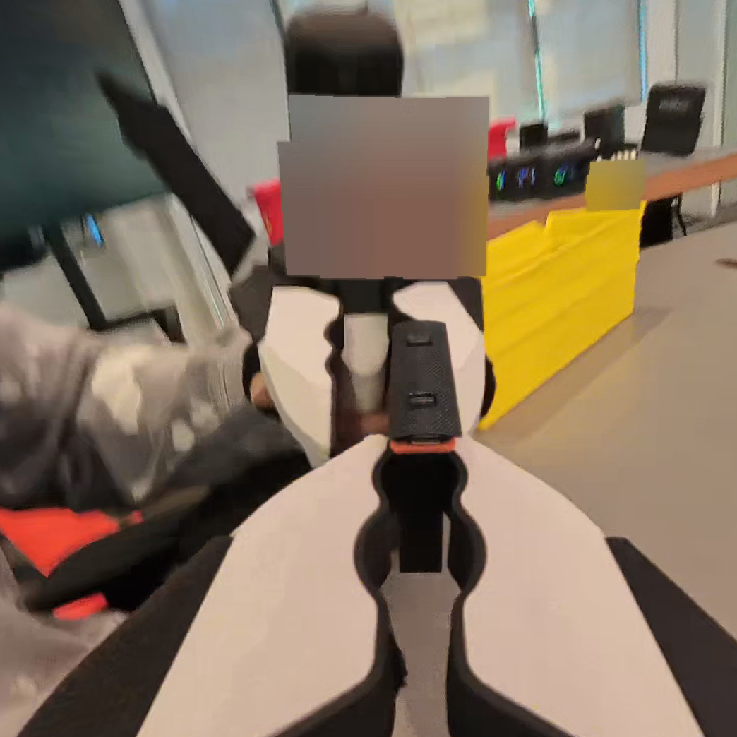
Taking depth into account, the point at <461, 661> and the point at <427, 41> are 4.37 meters apart.
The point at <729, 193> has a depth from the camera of 4.09 meters.
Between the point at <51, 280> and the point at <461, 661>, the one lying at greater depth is the point at <51, 280>.
